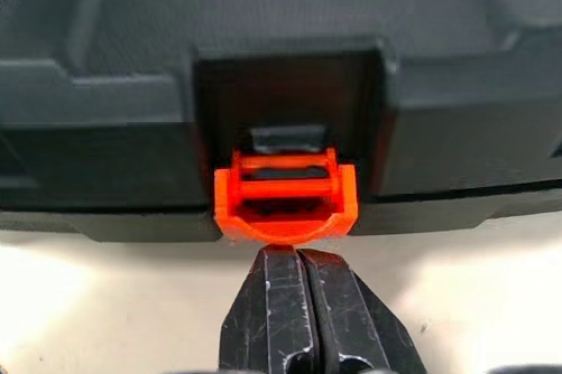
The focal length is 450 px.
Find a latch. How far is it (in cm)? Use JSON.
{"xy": [286, 197], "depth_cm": 8.8}
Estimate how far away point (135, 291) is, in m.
0.132
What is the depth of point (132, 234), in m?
0.124
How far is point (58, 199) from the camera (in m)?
0.101
